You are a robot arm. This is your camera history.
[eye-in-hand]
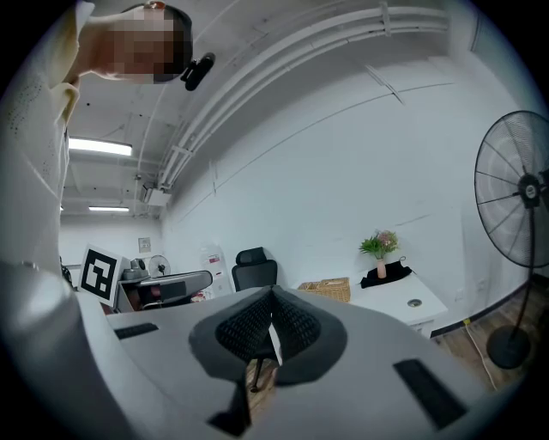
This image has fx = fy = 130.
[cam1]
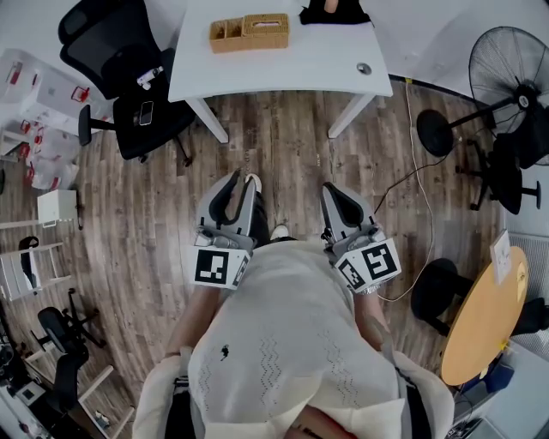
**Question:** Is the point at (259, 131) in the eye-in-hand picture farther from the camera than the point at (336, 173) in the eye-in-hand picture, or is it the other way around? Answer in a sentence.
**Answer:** The point at (259, 131) in the eye-in-hand picture is more distant.

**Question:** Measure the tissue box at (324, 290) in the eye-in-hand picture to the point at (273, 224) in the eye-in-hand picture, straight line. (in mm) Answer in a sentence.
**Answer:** My estimate is 807 mm.

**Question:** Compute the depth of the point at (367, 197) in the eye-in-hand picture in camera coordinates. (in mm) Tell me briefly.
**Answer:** Looks like 845 mm.

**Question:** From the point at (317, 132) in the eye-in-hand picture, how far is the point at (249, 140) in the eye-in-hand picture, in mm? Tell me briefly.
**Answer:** About 892 mm apart.

